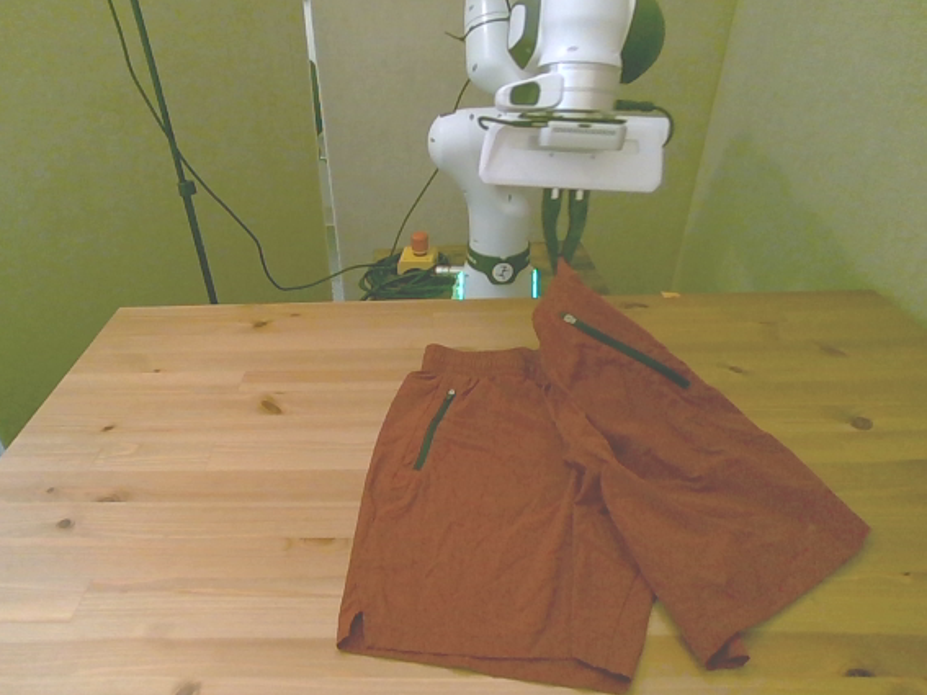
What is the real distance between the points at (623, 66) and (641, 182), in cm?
15.3
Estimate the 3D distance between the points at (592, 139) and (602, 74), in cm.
6.5
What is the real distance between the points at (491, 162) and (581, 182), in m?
0.101
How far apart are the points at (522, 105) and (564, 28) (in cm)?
8.1
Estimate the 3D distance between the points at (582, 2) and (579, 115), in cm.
10.5
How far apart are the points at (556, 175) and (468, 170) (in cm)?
9.7
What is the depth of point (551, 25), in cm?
64.6
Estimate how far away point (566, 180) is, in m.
0.700
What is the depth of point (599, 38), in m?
0.644
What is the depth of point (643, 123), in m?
0.689
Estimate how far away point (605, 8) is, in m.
0.633
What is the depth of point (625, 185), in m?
0.695
